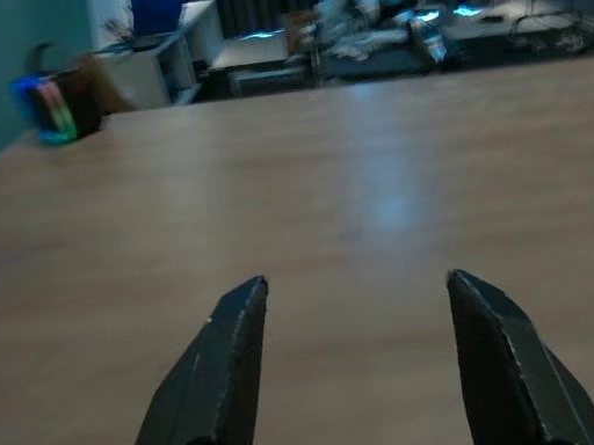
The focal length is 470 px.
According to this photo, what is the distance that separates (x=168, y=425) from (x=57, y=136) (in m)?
0.71

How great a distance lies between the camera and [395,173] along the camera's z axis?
1.494 ft

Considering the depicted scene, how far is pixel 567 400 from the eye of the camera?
0.07 metres

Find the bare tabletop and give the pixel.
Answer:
(388, 185)

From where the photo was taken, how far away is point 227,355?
3.06 inches

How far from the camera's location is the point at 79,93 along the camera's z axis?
70.0 cm

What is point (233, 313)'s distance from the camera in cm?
8.9

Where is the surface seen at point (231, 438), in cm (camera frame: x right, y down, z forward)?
(-1.0, 3.2, 7.2)

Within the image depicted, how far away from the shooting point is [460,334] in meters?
0.10

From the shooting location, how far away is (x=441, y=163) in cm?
45.8

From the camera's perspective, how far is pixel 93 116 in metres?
0.72

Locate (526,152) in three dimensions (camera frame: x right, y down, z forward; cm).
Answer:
(22.1, -6.8, 45.5)
